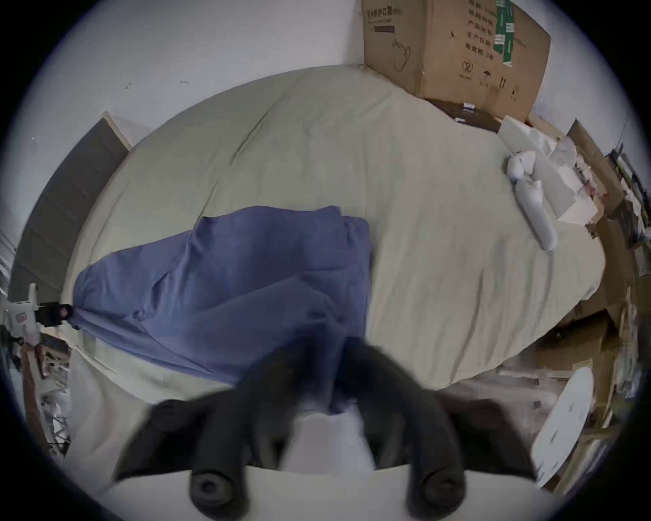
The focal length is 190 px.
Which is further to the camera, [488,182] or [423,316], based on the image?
[488,182]

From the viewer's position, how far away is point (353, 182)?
228 mm

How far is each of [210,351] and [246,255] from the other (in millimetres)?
129

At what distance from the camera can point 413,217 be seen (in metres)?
0.200

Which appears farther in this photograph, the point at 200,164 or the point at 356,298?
the point at 200,164

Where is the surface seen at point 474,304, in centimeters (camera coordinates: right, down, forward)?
(15.2, 4.4, 15.5)

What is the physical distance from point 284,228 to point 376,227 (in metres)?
0.122

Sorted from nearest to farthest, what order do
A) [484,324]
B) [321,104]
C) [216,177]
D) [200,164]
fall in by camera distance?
[484,324] → [216,177] → [200,164] → [321,104]

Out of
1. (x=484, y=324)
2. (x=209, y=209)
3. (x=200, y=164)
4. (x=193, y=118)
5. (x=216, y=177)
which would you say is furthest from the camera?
(x=193, y=118)

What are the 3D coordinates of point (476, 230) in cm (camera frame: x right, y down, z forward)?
(18.5, -3.7, 18.8)

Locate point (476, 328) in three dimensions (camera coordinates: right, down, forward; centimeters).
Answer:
(14.9, 6.7, 14.5)

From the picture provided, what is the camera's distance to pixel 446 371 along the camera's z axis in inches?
5.25

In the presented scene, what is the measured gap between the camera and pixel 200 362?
0.178m

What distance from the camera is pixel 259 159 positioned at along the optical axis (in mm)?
270

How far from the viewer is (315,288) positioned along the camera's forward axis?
0.659 ft

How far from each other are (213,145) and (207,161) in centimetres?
6.7

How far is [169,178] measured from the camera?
302 millimetres

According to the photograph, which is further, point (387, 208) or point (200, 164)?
point (200, 164)

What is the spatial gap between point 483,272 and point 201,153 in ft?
1.721

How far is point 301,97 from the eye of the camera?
38.4 cm

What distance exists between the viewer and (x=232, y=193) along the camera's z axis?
243mm

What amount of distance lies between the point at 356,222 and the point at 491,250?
17.1 centimetres

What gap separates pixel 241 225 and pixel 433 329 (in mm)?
269
